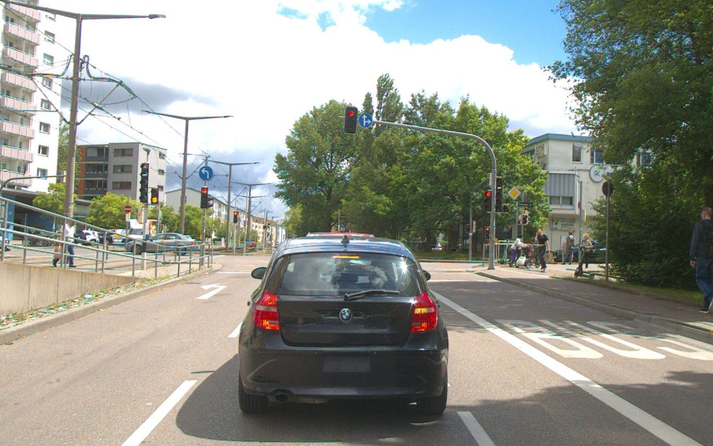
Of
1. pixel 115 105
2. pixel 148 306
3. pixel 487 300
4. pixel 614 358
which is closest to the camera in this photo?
pixel 614 358

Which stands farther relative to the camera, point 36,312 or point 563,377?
point 36,312

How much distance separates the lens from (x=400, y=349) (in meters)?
5.36

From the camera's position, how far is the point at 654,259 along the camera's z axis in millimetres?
20713

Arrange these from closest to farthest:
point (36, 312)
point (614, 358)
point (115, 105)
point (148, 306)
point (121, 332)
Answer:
point (614, 358), point (121, 332), point (36, 312), point (148, 306), point (115, 105)

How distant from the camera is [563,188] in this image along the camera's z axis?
2457 inches

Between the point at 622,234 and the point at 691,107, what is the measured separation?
755cm

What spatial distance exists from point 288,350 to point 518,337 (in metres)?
5.93

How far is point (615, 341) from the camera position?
33.9ft

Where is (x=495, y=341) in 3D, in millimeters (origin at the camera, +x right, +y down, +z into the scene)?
(1955, 1580, 9998)

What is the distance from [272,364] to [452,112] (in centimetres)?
6757

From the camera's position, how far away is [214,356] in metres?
8.53

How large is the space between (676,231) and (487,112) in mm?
40681

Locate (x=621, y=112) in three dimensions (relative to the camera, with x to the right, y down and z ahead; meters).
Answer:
(5.48, -2.17, 14.77)

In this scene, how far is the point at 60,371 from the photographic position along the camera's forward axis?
291 inches

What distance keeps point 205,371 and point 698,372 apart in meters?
5.44

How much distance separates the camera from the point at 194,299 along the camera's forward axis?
608 inches

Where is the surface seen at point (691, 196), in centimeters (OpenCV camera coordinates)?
(995, -77, 2121)

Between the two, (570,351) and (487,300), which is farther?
(487,300)

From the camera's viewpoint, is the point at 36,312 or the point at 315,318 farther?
the point at 36,312

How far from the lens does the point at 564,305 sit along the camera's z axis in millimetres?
15342

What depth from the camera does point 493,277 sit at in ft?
80.6

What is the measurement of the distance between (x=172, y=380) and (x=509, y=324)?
6.59 meters
